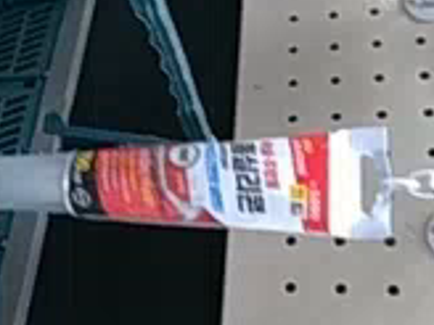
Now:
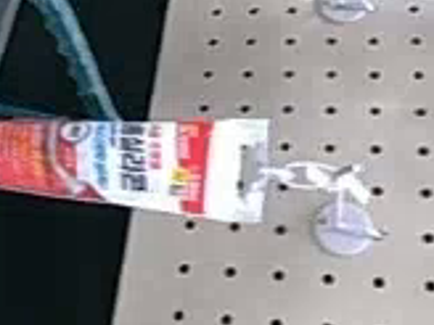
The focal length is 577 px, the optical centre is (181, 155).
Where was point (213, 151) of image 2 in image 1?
[331, 166]
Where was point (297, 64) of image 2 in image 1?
[387, 67]
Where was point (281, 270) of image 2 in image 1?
[396, 285]
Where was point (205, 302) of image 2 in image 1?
[316, 322]
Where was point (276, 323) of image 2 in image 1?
out of view
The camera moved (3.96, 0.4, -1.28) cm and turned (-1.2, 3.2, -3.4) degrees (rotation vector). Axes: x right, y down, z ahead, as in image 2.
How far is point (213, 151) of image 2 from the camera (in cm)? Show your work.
In image 1: (331, 166)
Lens distortion: small
Corrected for the turn = (331, 166) rotated by (1.2, -3.2, 3.4) degrees = (296, 162)
Parallax in x = 296 − 213 = 83 px
Pixels from centre = 296 − 181 = 115 px
Depth = (focal length × move right − pixels from centre × move ahead) / parallax = (577 × 3.96 − 115 × (-1.28)) / 83 = (2284.92 − (-147.2)) / 83 = 2432.12 / 83 = 29.3 cm
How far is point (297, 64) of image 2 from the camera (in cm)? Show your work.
In image 1: (387, 67)
Lens distortion: small
Corrected for the turn = (387, 67) rotated by (1.2, -3.2, 3.4) degrees = (357, 68)
Parallax in x = 357 − 297 = 60 px
Pixels from centre = 357 − 181 = 176 px
Depth = (focal length × move right − pixels from centre × move ahead) / parallax = (577 × 3.96 − 176 × (-1.28)) / 60 = (2284.92 − (-225.28)) / 60 = 2510.2 / 60 = 41.8 cm
